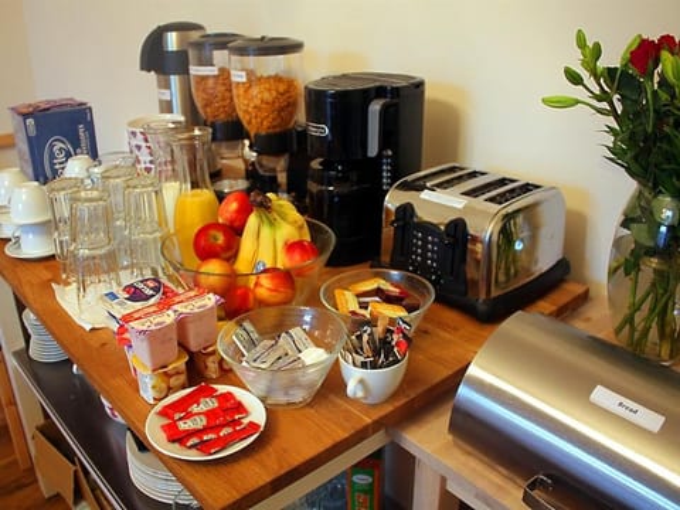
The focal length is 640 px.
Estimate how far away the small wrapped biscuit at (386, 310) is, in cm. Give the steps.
Edge pixels: (368, 307), (408, 313)
Physical span ≈ 6.1 cm
Span in pixels = √((408 − 368)² + (313 − 307)²) = 40 px
Distance = focal length × physical span ÷ span in pixels = 640 × 6.1 ÷ 40 = 97.6 cm
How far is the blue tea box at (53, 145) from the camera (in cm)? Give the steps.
Edge pixels: (40, 100), (53, 179)
Physical span ≈ 19.1 cm
Span in pixels = √((53 − 40)² + (179 − 100)²) = 80 px
Distance = focal length × physical span ÷ span in pixels = 640 × 19.1 ÷ 80 = 152.8 cm
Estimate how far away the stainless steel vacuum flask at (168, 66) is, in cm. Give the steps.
Edge pixels: (191, 21), (186, 123)
Physical span ≈ 26.4 cm
Span in pixels = √((191 − 186)² + (123 − 21)²) = 102 px
Distance = focal length × physical span ÷ span in pixels = 640 × 26.4 ÷ 102 = 165.6 cm
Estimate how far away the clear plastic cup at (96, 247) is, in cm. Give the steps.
Edge pixels: (84, 190), (100, 306)
Physical span ≈ 20.3 cm
Span in pixels = √((100 − 84)² + (306 − 190)²) = 117 px
Distance = focal length × physical span ÷ span in pixels = 640 × 20.3 ÷ 117 = 111.0 cm
